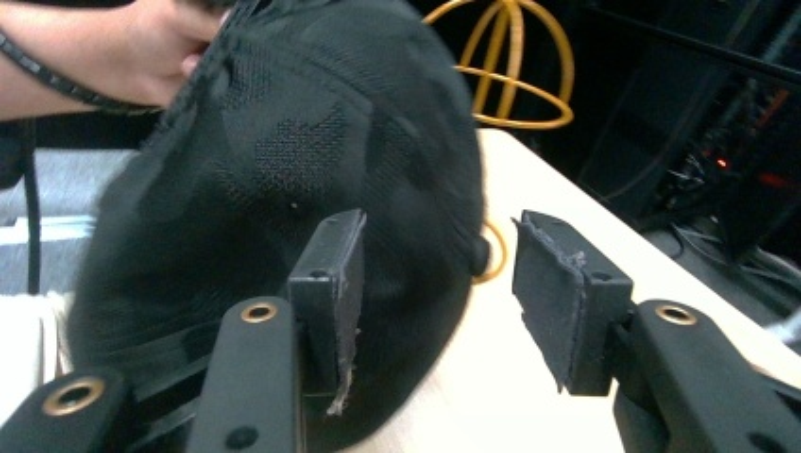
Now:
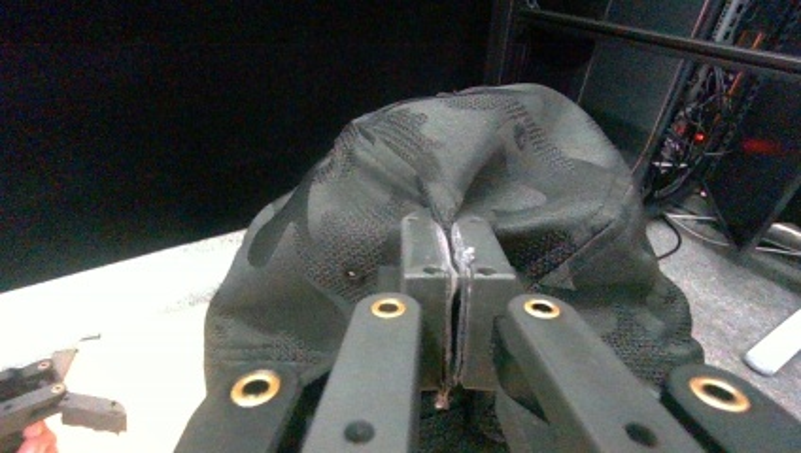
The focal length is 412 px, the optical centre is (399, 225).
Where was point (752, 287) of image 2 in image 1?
[738, 301]
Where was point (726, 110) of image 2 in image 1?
[752, 140]
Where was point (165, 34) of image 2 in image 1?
out of view
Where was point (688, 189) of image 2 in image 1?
[701, 210]
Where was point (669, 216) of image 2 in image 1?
[677, 229]
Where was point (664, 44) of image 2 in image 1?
[699, 50]
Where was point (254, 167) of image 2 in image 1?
hidden
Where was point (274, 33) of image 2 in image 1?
out of view
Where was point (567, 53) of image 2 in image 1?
[616, 55]
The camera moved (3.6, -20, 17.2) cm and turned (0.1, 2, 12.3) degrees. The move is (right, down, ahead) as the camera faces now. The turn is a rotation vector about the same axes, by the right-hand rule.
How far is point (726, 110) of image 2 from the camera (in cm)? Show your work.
Match in image 1: (752, 140)
Lens distortion: small
Without the rotation = (752, 140) rotated by (-0.1, -2, -12.3) degrees = (703, 73)
Parallax in y = 73 − 110 = -37 px
Pixels from centre = 73 − 225 = -152 px
Depth = (focal length × move down − pixels from centre × move ahead) ÷ parallax = (412 × (-20) − (-152) × 17.2) ÷ (-37) = (-8240 − (-2614.4)) ÷ (-37) = -5625.6 ÷ (-37) = 152.0 cm
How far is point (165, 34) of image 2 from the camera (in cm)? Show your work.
Match in image 1: out of view, so can't triangulate
Estimated depth ≈ 86.8 cm
